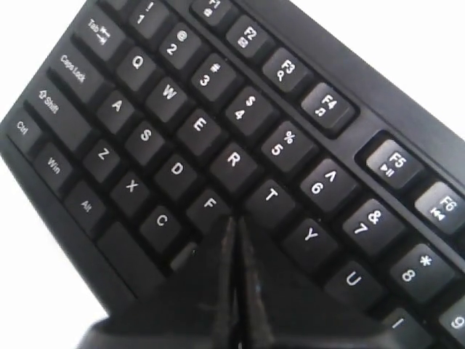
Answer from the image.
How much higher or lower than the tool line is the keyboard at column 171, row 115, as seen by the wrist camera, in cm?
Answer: 4.0 cm up.
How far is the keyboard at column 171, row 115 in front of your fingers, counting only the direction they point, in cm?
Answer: 3.9 cm.
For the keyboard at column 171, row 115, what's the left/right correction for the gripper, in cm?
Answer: 2.5 cm to the left.
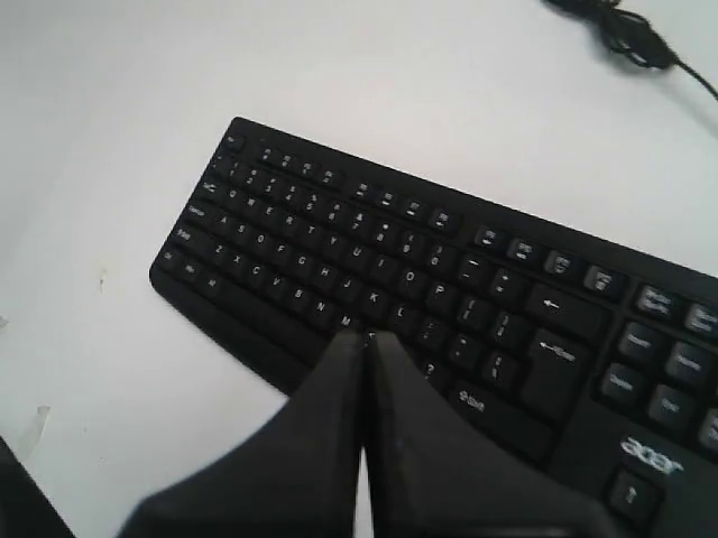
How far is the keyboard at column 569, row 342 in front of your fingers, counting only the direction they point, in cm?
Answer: 12.0 cm.
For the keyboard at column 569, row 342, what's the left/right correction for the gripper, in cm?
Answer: 9.6 cm to the right.
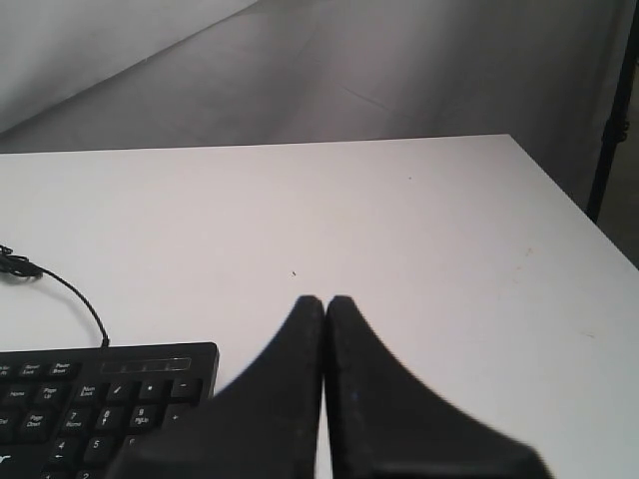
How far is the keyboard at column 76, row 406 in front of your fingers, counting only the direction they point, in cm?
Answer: 14.0 cm.
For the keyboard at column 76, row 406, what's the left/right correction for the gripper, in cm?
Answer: 14.5 cm to the left.
